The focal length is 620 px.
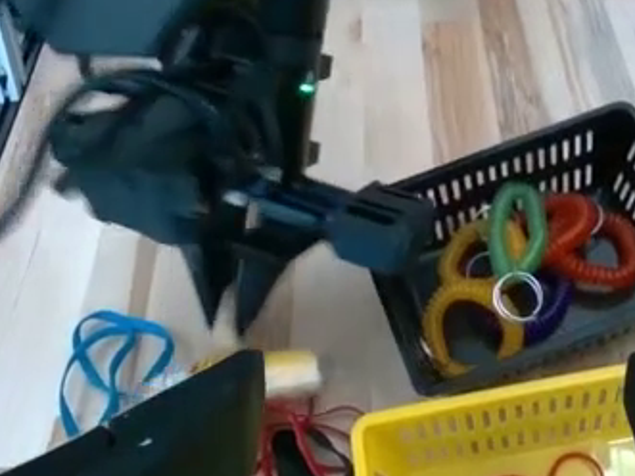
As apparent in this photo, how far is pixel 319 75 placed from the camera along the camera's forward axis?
27.2cm

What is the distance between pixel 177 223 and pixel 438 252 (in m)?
0.163

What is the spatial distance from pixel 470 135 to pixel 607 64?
0.106 m

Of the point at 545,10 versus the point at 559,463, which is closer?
the point at 559,463

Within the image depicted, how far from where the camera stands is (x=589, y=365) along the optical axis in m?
0.293

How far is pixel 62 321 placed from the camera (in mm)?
394

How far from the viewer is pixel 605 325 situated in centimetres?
26.5

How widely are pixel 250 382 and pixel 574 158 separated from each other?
0.278m

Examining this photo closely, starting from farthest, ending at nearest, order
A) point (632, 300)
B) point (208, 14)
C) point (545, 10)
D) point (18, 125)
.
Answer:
point (18, 125), point (545, 10), point (632, 300), point (208, 14)

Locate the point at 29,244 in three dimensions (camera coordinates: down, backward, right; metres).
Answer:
(0.005, -0.436, -0.189)

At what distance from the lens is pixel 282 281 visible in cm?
36.8

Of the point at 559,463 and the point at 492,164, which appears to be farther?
the point at 492,164

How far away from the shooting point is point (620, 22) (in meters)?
0.417

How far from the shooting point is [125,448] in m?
0.070

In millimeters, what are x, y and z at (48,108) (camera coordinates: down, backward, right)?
(-99, -511, -205)

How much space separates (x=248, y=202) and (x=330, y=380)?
4.54 inches

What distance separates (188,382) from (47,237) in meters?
0.382

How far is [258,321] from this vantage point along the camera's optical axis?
1.173 feet

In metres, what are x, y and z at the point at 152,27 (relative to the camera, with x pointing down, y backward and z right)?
(-0.059, -0.186, -0.046)

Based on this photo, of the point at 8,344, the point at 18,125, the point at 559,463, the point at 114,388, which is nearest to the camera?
the point at 559,463

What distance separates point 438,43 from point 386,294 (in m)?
0.240

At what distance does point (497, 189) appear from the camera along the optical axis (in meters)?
0.323

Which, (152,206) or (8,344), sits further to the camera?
(8,344)
